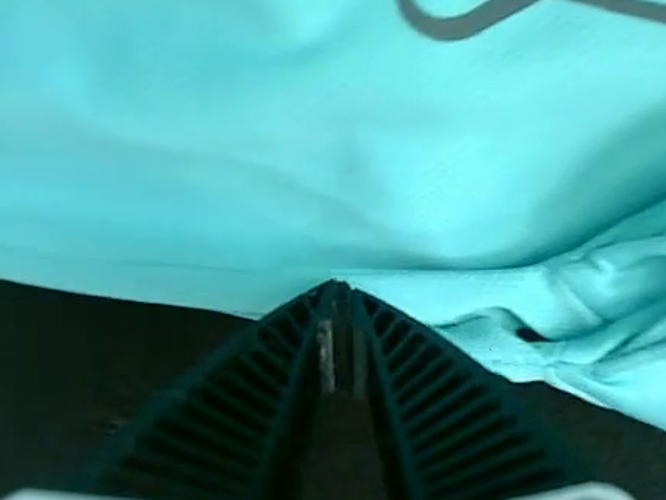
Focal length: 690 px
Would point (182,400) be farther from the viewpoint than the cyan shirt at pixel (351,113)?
No
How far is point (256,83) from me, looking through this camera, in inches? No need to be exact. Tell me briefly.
Approximately 5 inches.
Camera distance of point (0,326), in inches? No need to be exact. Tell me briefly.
7 inches or so.
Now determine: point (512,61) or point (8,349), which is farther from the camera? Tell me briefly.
Point (8,349) lies farther out.
